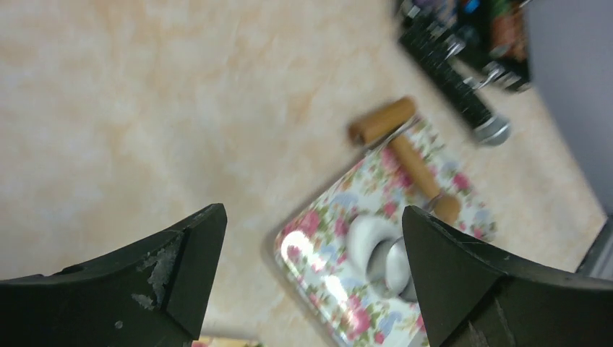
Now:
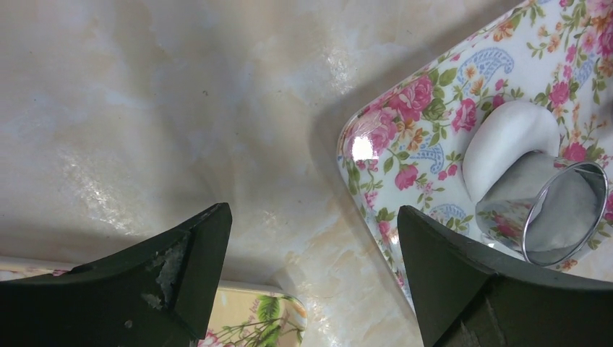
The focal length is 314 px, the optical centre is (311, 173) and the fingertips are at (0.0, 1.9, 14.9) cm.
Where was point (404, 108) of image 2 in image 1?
[306, 227]
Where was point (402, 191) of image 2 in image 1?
[317, 274]
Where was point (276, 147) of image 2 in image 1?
[243, 257]
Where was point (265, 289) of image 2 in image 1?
[246, 340]
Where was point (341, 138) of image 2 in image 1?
[275, 247]
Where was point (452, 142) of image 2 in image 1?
[337, 242]
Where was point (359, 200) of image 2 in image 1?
[294, 282]
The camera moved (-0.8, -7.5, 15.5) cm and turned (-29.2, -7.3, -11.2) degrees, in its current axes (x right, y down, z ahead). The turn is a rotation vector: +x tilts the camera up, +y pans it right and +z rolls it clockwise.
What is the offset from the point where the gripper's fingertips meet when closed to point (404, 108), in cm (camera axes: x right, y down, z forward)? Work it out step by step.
In image 1: (306, 227)
Lens distortion: small
Corrected for the turn = (306, 227) rotated by (29.2, 7.3, 11.2) degrees = (353, 65)
Shift in x = 353 - 404 = -51 px
Pixels from centre = 353 - 311 = 42 px
Depth = (focal length * move right - pixels from centre * move ahead) / shift = (314 * (-0.8) - 42 * 15.5) / (-51) = (-251.2 - 651) / (-51) = -902.2 / (-51) = 17.7 cm
Right of the camera = (x - centre x) * depth / focal length = (404 - 311) * 17.7 / 314 = 5.2 cm
Down from the camera = (y - centre y) * depth / focal length = (108 - 173) * 17.7 / 314 = -3.7 cm
From the fingertips = (right, down, depth) - fingertips = (5.2, -3.7, 17.7) - (0.0, 1.9, 14.9) = (5.2, -5.6, 2.8) cm
Between the fingers? no
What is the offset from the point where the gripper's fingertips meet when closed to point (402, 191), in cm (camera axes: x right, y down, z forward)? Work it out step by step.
In image 1: (317, 274)
Lens distortion: small
Corrected for the turn = (317, 274) rotated by (29.2, 7.3, 11.2) degrees = (353, 114)
Shift in y = 114 - 191 = -77 px
Pixels from centre = 114 - 173 = -59 px
Depth = (focal length * move down - pixels from centre * move ahead) / shift = (314 * (-7.5) - (-59) * 15.5) / (-77) = (-2355 - (-914.5)) / (-77) = -1440.5 / (-77) = 18.7 cm
Right of the camera = (x - centre x) * depth / focal length = (402 - 311) * 18.7 / 314 = 5.4 cm
Down from the camera = (y - centre y) * depth / focal length = (191 - 173) * 18.7 / 314 = 1.1 cm
From the fingertips = (right, down, depth) - fingertips = (5.4, 1.1, 18.7) - (0.0, 1.9, 14.9) = (5.4, -0.8, 3.8) cm
Between the fingers? no
